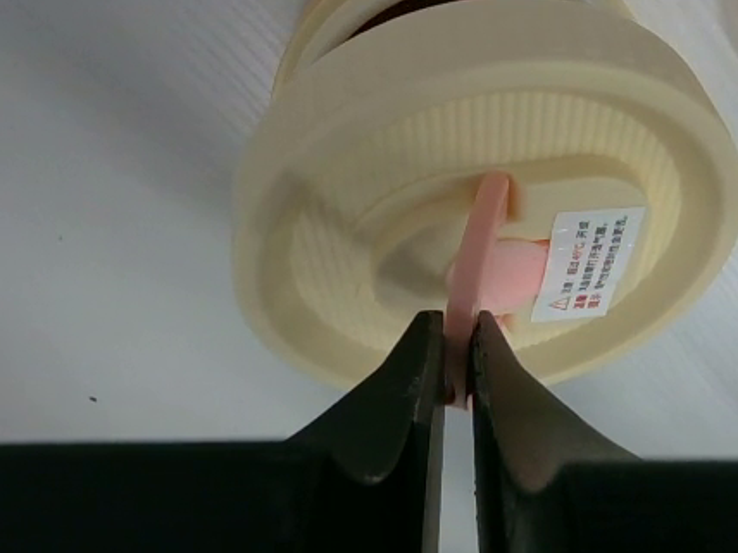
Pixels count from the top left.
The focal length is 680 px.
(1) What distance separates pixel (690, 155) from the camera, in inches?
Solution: 5.1 in
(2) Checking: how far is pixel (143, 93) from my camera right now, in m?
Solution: 0.234 m
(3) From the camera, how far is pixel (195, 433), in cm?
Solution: 34.3 cm
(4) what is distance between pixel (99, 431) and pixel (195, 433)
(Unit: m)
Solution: 0.045 m
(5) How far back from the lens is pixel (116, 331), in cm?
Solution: 30.1 cm
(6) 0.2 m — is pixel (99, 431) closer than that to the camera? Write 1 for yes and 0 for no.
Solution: 0
